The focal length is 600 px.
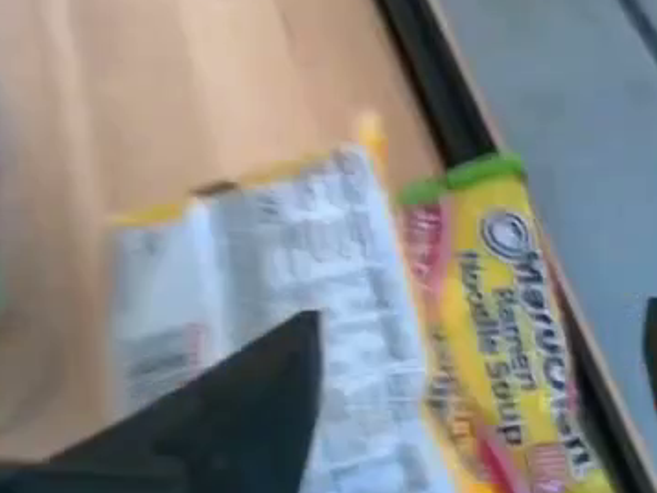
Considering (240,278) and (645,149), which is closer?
(240,278)

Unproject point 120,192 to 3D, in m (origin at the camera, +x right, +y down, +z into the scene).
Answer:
(-0.081, -0.022, 0.251)

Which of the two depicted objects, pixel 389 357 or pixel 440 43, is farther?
pixel 440 43

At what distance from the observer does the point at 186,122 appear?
0.880ft

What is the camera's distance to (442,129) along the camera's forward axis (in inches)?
10.79

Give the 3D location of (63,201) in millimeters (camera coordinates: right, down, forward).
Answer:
(-101, -17, 247)

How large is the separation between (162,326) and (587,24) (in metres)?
1.71

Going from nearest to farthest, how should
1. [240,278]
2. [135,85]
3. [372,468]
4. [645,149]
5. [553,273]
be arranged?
[372,468], [240,278], [553,273], [135,85], [645,149]

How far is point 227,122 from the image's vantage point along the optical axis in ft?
0.89

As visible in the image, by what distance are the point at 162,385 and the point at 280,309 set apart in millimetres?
38

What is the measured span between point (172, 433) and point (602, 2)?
1.90m

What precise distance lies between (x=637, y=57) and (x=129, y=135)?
165.4 cm

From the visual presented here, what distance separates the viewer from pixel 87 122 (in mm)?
263

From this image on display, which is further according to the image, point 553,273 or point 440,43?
point 440,43

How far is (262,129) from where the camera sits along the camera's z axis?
0.27 meters

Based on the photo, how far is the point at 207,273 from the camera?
0.610 ft

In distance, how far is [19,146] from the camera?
10.03 inches

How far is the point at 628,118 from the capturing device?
56.93 inches

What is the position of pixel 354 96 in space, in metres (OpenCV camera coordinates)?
(0.013, -0.071, 0.285)

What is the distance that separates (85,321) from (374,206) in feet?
0.38

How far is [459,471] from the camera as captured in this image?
0.15 m

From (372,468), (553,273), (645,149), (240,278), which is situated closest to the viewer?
(372,468)

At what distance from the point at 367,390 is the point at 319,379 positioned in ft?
0.19
